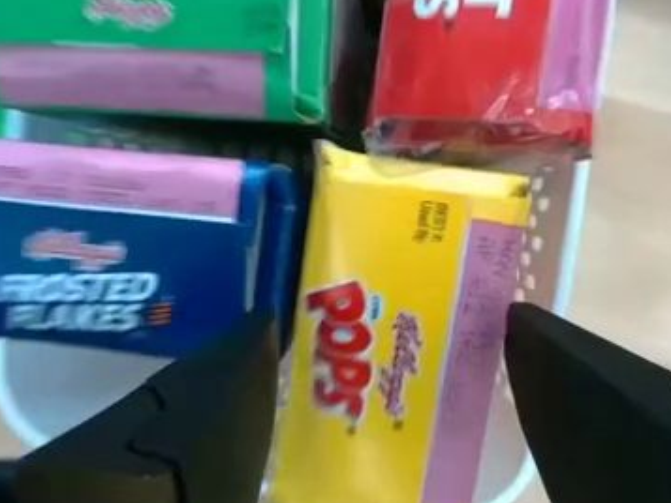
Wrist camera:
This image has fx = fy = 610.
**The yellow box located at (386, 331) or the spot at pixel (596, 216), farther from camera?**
The spot at pixel (596, 216).

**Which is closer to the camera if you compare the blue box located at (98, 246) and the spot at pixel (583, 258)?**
The blue box located at (98, 246).

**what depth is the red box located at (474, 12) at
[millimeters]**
110 millimeters.

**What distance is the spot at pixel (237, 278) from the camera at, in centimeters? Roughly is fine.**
11 centimeters.

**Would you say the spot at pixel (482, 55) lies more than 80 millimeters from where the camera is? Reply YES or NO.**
YES.

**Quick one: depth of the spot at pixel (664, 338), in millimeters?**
227 millimeters.

